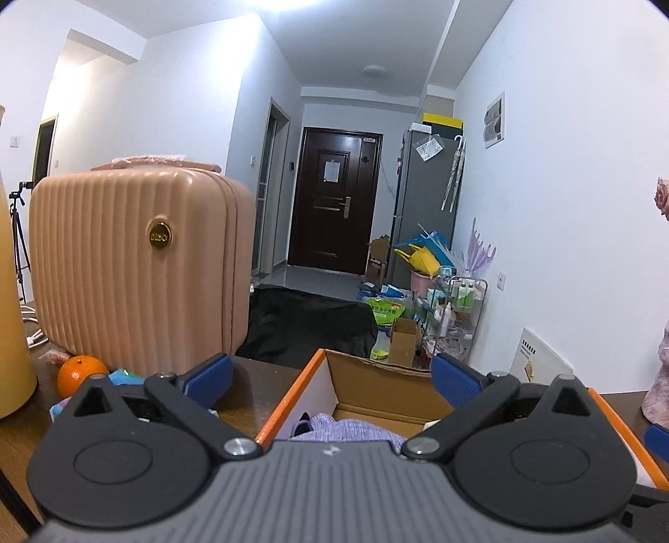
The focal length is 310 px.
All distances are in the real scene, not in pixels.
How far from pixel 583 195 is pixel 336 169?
3.80m

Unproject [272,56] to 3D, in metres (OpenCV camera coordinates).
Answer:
(-0.635, -2.326, 2.616)

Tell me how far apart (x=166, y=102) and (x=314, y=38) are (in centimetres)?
158.2

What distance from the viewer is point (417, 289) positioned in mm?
2439

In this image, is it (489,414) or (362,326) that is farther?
(362,326)

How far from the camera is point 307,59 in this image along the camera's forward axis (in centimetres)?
298.9

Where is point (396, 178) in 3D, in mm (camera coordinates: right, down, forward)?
(891, -1424, 4223)

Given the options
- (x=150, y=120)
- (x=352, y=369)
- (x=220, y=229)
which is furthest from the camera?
(x=150, y=120)

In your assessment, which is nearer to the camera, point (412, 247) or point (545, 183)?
point (545, 183)

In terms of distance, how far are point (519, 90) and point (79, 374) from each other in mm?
2057

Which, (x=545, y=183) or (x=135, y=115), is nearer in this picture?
(x=545, y=183)

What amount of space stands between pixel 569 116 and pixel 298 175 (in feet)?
12.81

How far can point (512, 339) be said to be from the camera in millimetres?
1297

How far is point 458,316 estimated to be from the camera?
182.0 cm

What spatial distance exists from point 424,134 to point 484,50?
0.99 m

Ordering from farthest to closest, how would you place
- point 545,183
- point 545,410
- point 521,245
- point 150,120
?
point 150,120 > point 521,245 > point 545,183 > point 545,410

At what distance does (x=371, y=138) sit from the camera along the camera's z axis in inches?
162.82

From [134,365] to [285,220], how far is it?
13.453 feet

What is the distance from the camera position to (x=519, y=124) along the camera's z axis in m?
1.35

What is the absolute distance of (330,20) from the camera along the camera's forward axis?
210.5 centimetres

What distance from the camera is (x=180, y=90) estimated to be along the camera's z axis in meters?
2.18

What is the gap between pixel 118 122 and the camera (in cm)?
227.9

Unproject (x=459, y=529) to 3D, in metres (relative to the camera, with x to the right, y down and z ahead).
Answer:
(0.020, 0.040, 0.035)
